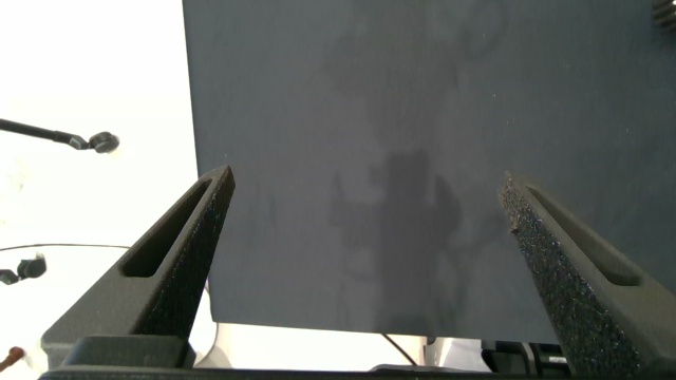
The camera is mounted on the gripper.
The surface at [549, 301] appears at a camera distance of 9.5 centimetres.
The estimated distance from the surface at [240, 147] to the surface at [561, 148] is 32.9 centimetres.
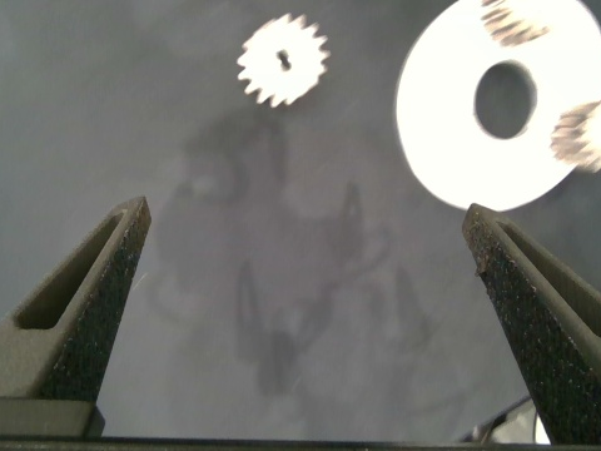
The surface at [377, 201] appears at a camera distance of 27.8 centimetres.
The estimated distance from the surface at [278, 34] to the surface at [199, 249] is 13.9 centimetres.
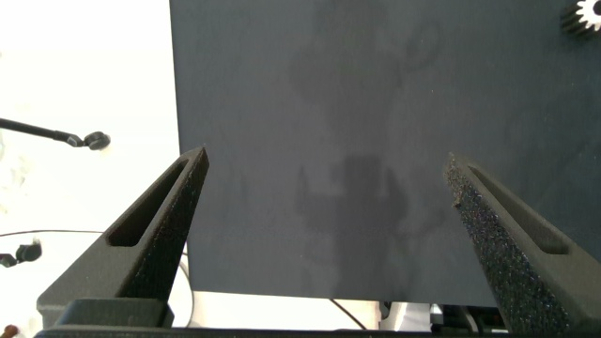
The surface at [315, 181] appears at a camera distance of 38.1 centimetres.
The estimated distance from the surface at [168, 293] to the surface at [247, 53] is 34.8 centimetres.
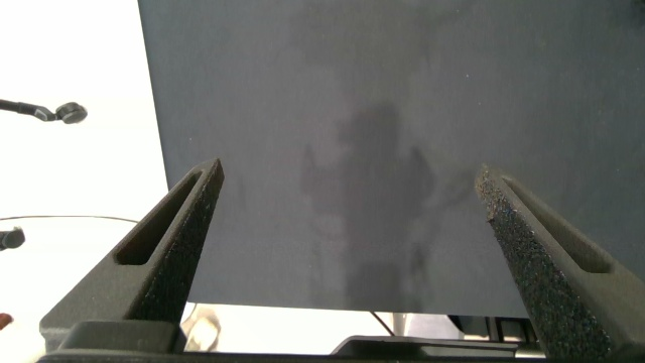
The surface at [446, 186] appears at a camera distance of 32.9 centimetres.
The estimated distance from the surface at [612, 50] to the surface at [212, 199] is 35.8 centimetres.
